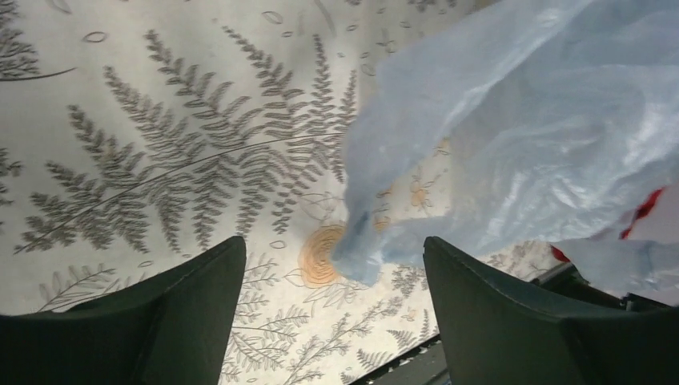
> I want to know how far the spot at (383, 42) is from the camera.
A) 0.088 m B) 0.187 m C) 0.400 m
B
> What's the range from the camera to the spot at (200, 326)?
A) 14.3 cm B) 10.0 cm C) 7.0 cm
B
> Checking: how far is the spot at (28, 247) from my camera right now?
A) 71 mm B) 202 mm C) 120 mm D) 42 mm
C
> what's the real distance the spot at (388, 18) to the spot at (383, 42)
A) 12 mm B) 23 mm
A
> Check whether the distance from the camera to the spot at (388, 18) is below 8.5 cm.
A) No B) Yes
A
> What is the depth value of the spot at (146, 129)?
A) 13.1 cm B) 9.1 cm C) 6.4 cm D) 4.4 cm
A
